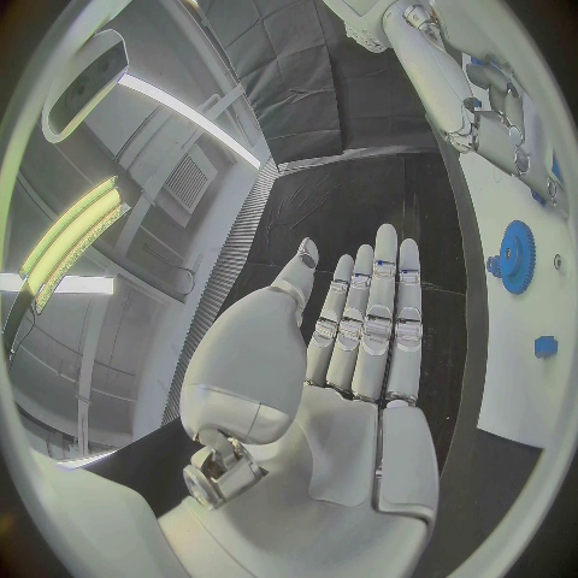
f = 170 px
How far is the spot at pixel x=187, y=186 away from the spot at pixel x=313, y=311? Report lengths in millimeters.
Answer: Roughly 1975 mm in a straight line.
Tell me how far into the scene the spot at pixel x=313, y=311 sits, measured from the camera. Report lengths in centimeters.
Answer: Approximately 78 cm.
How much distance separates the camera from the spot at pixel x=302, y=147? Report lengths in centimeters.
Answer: Its depth is about 113 cm.
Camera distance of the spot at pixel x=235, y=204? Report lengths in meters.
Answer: That's 1.81 m.
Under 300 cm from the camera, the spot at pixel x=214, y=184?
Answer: yep
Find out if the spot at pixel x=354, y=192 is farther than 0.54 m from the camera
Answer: yep
